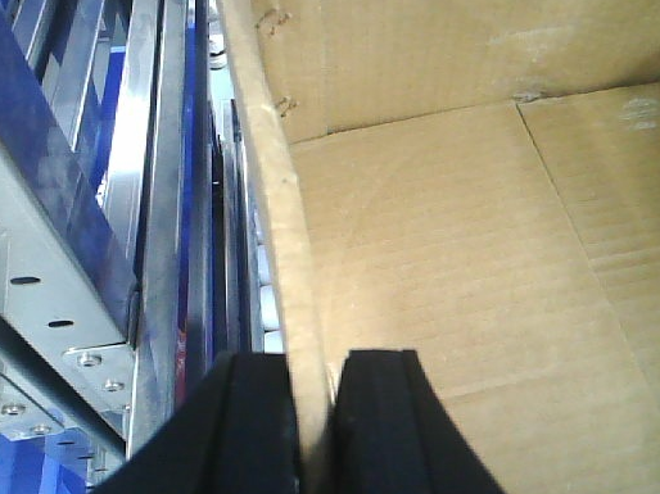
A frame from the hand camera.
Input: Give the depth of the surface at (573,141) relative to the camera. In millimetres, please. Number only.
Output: 344
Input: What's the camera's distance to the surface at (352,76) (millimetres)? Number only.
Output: 304
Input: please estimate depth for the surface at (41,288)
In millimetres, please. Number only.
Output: 287
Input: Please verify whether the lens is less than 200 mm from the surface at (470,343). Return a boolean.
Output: False
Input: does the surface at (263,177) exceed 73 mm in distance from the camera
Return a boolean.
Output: True
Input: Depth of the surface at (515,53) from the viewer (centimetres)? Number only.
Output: 31.6
